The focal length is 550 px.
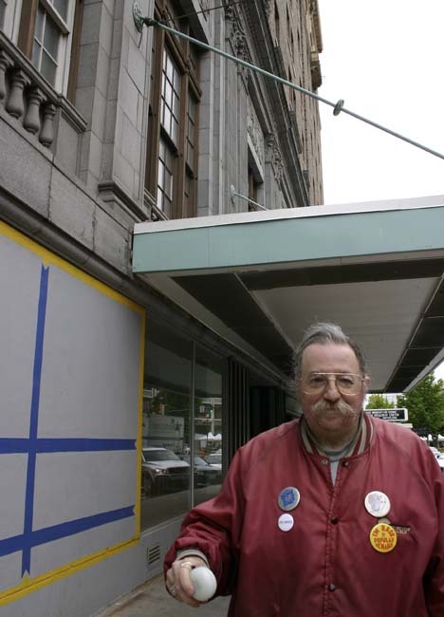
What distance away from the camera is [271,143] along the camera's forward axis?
18297 millimetres

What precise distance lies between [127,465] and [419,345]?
645cm

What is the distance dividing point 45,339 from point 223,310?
11.7 ft

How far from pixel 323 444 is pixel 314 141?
39716 millimetres

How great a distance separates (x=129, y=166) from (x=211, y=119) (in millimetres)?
4770

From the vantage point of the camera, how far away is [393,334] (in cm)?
934

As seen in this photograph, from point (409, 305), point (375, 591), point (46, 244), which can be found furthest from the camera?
point (409, 305)

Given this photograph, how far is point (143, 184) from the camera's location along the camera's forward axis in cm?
664

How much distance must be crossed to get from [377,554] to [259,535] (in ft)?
1.33

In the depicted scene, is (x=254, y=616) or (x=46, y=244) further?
(x=46, y=244)

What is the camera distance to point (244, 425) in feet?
38.6

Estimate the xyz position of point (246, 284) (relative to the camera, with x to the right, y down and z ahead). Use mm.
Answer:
(281, -281, 6426)

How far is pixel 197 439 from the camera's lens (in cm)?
874

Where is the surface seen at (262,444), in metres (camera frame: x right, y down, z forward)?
(0.16, 0.55, 2.25)

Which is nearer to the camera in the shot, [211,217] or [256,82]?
[211,217]

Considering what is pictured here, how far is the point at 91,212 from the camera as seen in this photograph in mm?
5156

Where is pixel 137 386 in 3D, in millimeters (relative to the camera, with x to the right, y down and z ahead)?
(-919, 848, 5980)

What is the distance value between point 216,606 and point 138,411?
2135 millimetres

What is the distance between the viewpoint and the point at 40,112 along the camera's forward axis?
16.2 ft

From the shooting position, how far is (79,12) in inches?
236

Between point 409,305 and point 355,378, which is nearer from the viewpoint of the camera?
point 355,378

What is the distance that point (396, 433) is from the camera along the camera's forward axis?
7.08 feet

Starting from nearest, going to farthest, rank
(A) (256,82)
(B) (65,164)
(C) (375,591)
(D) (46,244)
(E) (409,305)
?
(C) (375,591)
(D) (46,244)
(B) (65,164)
(E) (409,305)
(A) (256,82)
